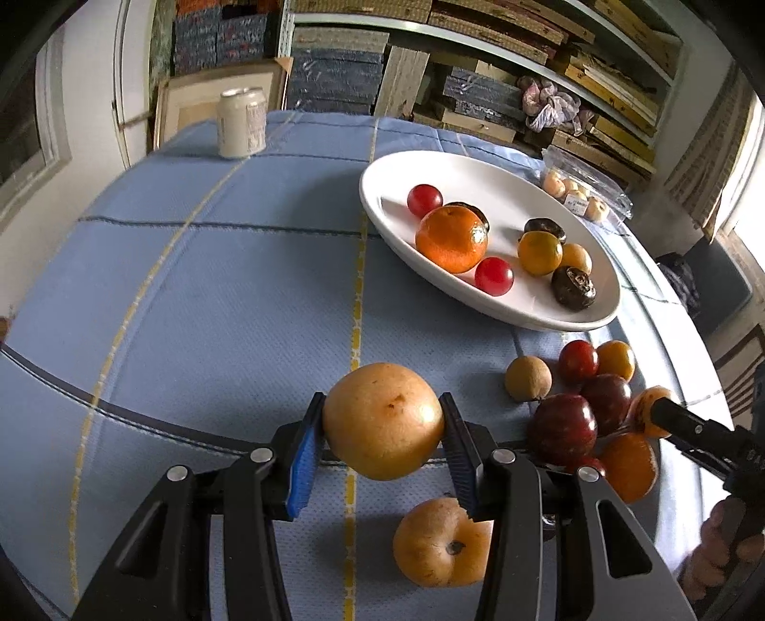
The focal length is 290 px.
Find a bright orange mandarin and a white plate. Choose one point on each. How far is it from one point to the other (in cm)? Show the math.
Bright orange mandarin: pixel (453, 238), depth ≈ 16.9 cm
White plate: pixel (508, 199), depth ≈ 30.5 cm
Gap in the image plane ≈ 14.3 cm
Depth gap = 30.5 - 16.9 = 13.6 cm
Total distance = sqrt(gap in the image plane^2 + depth gap^2) = sqrt(14.3^2 + 13.6^2) = 19.7 cm
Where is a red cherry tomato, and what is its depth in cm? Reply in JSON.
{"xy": [495, 279], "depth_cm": 17.9}
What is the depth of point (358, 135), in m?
0.38
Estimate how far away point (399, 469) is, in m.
0.09
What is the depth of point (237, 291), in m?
0.17
